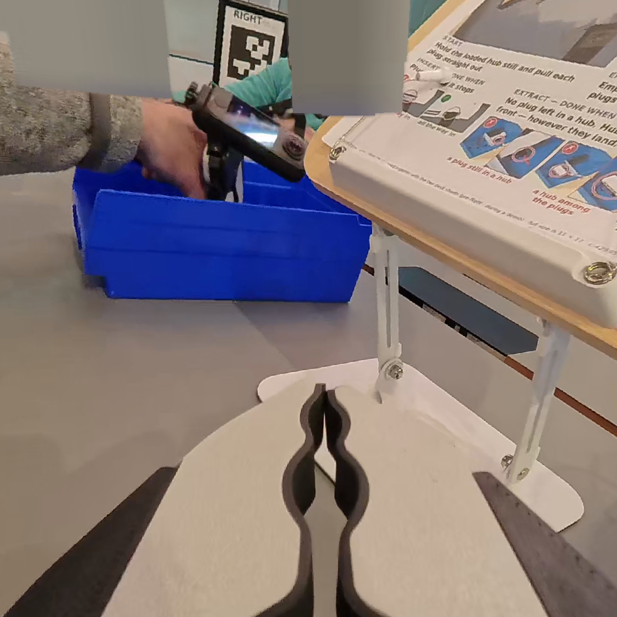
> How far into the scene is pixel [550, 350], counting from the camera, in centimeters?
Roughly 25.7 cm from the viewpoint.
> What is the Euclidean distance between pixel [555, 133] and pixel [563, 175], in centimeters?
roughly 3.4 cm
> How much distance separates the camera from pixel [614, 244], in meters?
0.220 m or so.
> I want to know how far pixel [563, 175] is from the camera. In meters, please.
Depth: 0.269 m.
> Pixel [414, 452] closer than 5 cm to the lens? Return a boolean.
false
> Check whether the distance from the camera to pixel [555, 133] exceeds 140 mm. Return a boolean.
true
